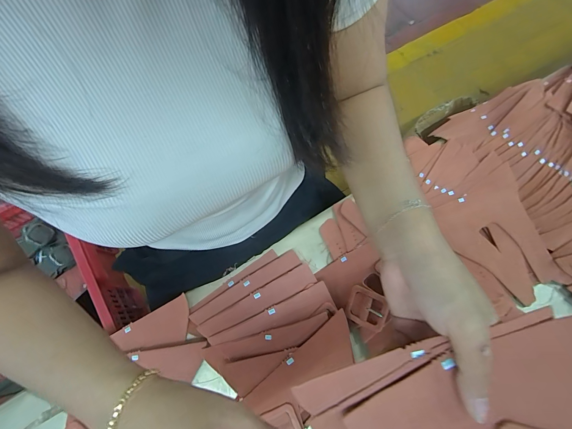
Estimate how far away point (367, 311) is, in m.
0.367
